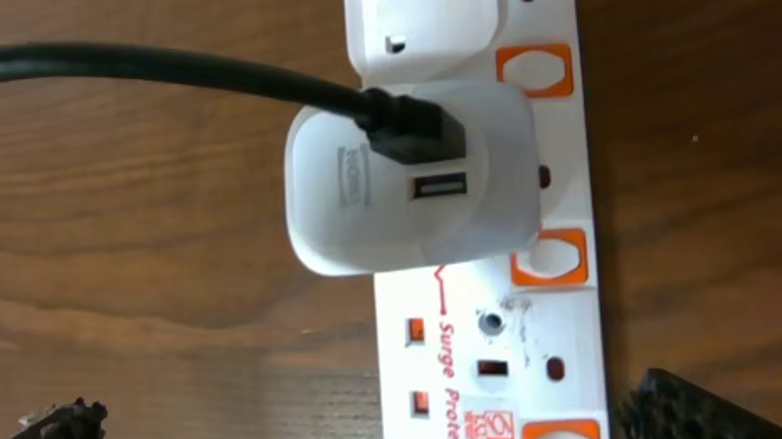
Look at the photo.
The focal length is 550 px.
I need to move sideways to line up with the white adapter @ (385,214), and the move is 1 centimetre to the right.
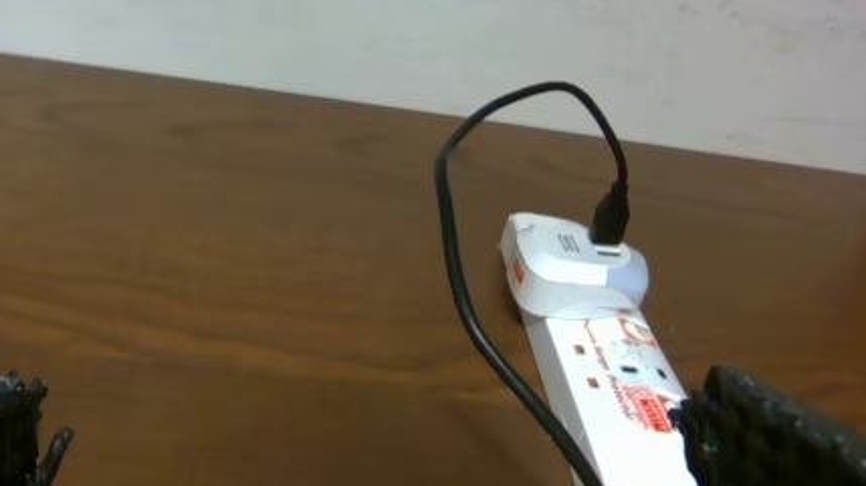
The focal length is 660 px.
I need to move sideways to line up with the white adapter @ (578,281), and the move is 12 centimetres to the right.
